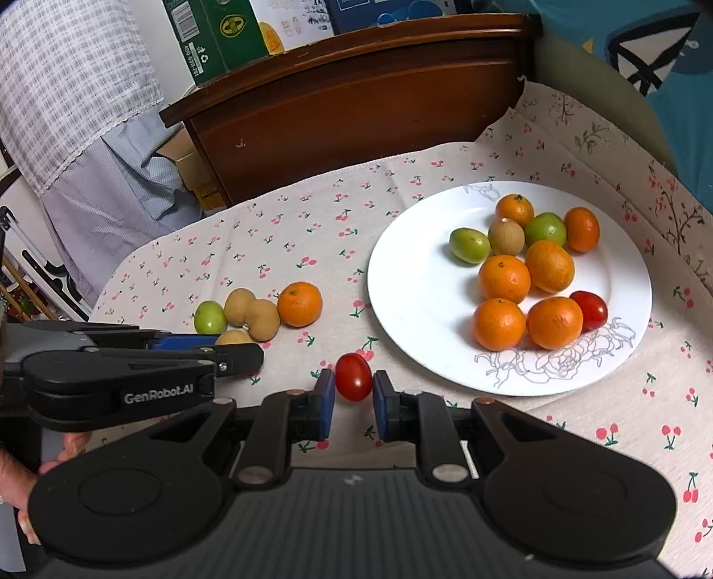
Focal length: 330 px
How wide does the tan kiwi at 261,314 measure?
2.5 centimetres.
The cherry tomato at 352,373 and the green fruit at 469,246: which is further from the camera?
The green fruit.
